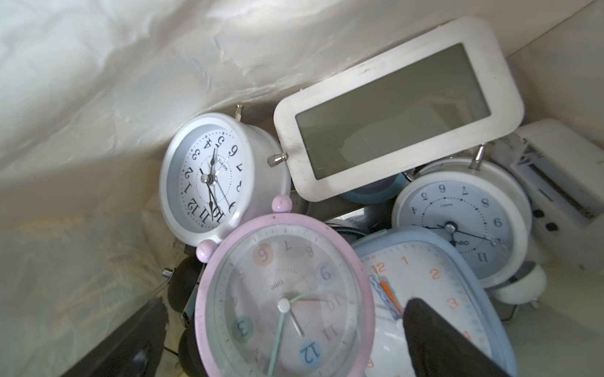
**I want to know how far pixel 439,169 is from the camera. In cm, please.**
17.2 centimeters

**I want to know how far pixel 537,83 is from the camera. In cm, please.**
18.1 centimeters

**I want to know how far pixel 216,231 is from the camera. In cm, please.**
14.3 centimeters

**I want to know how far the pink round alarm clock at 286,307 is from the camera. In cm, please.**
12.8 centimeters

